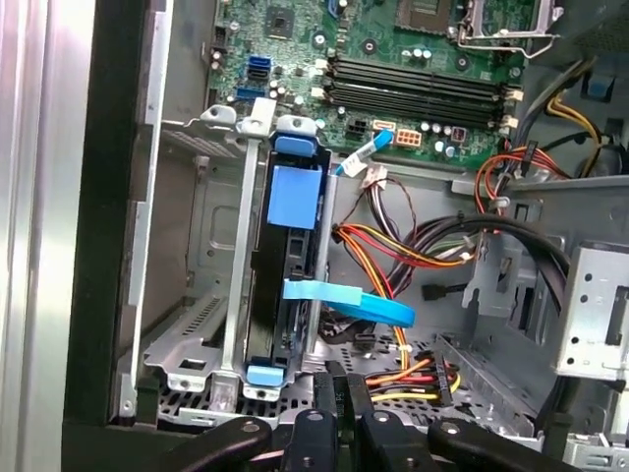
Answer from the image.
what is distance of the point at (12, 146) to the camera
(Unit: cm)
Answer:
31.9 cm
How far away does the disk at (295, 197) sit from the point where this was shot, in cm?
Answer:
17.4 cm
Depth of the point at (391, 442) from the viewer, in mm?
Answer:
97 mm
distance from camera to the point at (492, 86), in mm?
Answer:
304 mm
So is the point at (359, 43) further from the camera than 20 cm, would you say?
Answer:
yes
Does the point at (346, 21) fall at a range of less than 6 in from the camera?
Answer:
no
